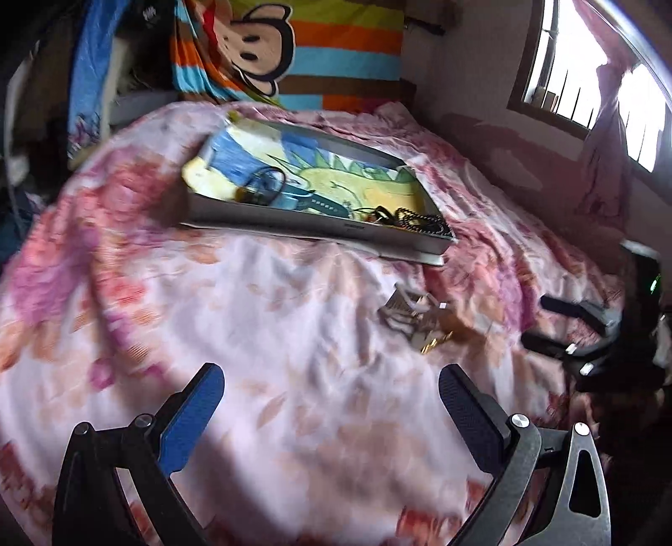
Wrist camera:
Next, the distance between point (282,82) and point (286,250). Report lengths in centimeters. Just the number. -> 148.5
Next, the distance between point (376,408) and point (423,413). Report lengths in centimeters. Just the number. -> 3.0
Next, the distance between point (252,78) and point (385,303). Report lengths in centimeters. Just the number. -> 147.5
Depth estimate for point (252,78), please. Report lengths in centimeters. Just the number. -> 99.4
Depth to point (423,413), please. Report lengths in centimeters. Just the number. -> 14.2
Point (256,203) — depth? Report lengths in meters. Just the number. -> 0.240
